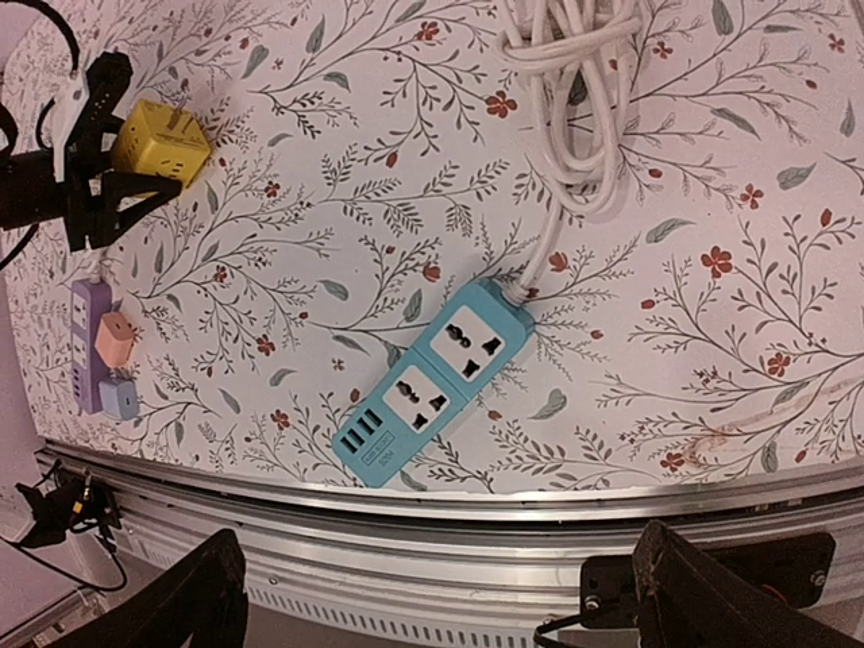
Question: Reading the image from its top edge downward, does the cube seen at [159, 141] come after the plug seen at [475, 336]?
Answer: No

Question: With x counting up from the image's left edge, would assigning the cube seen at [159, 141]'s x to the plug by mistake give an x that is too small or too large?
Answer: Too small

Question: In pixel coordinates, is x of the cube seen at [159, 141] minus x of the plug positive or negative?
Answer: Negative

